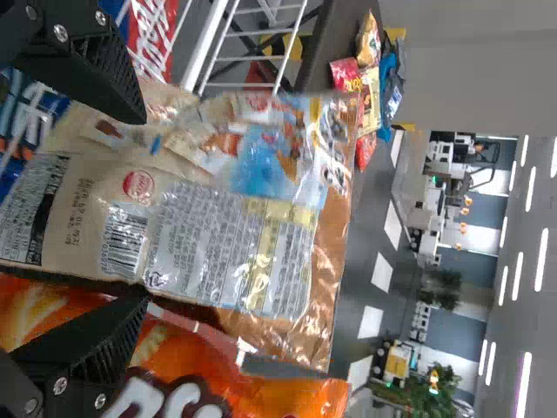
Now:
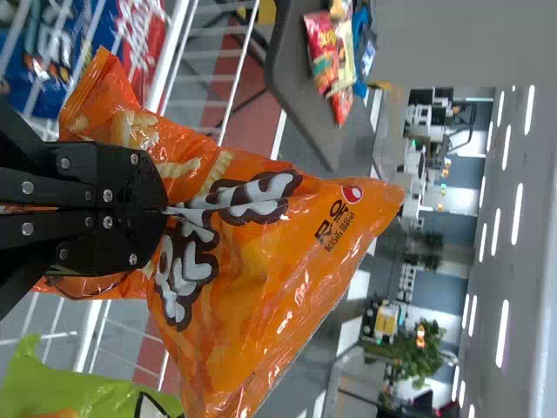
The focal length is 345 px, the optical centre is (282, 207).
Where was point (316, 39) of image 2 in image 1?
[342, 86]
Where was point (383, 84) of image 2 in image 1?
[405, 126]
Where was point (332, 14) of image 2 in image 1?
[359, 60]
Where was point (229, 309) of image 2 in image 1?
out of view
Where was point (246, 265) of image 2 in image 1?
out of view
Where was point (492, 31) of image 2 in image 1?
[524, 81]
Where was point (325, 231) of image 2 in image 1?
out of view
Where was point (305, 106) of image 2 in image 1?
hidden
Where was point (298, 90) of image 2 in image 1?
hidden
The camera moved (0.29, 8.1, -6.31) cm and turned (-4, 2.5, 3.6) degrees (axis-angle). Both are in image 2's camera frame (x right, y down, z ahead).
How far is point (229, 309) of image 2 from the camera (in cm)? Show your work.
Same point in image 1: out of view, so can't triangulate
Depth by eye ≈ 15.5 cm
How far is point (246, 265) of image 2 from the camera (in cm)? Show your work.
Same point in image 1: out of view, so can't triangulate
Depth by eye ≈ 15.2 cm
